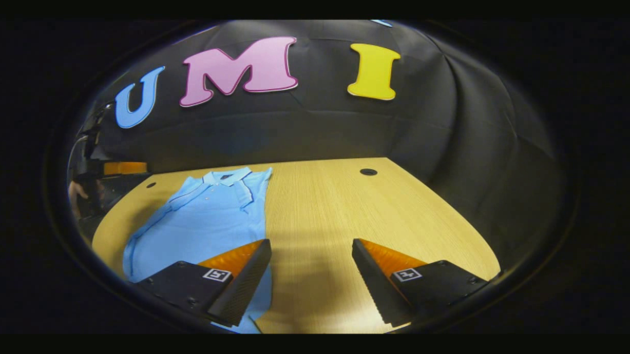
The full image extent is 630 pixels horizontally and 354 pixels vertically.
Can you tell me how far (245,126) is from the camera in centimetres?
45.0

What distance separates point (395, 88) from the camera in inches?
14.62

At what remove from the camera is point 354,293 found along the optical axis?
5.41 inches

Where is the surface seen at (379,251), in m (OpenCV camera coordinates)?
(0.057, 0.072, 0.111)

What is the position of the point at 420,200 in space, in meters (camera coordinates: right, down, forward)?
(0.270, 0.062, 0.322)

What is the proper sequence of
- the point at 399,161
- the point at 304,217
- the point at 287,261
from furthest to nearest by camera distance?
the point at 399,161
the point at 304,217
the point at 287,261

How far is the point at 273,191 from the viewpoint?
1.298 ft

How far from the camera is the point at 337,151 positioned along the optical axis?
577 mm

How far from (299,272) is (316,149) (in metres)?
0.467

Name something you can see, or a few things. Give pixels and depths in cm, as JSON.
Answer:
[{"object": "shirt", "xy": [202, 225], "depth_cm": 25.5}, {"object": "table", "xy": [371, 220], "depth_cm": 27.7}, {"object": "collar", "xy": [228, 176], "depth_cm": 47.5}]

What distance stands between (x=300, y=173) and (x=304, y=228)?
0.251 m

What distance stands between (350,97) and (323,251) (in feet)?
1.535

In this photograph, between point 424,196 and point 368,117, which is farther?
point 368,117

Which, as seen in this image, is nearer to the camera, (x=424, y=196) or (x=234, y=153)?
(x=424, y=196)

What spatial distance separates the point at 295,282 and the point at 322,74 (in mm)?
534

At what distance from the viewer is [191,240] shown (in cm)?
20.5

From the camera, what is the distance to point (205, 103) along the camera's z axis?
34.0 centimetres

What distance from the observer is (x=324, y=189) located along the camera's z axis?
400 mm
